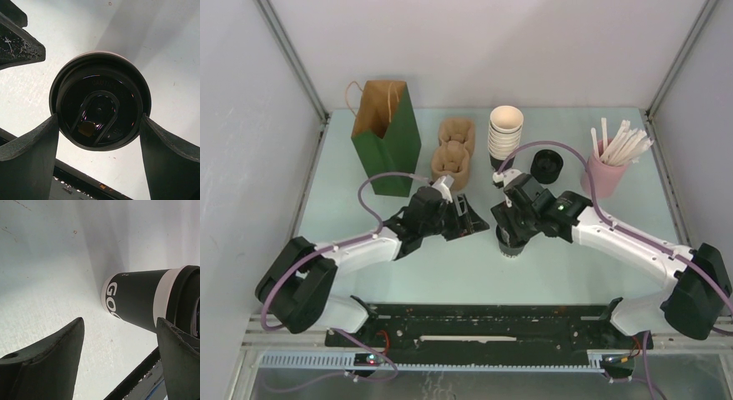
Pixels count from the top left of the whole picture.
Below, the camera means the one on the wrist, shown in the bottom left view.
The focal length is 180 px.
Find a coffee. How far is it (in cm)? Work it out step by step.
Position in the image: (140, 302)
Edge pixels: (153, 331), (161, 270)
Apparent size = √((161 − 153)² + (331 − 270)²) = 62 px
True size ≈ 6.6 cm
Distance from the camera = focal length × true size / apparent size = 180 × 6.6 / 62 = 19.2 cm
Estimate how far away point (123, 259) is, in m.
0.271
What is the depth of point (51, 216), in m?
0.183
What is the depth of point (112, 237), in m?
0.249
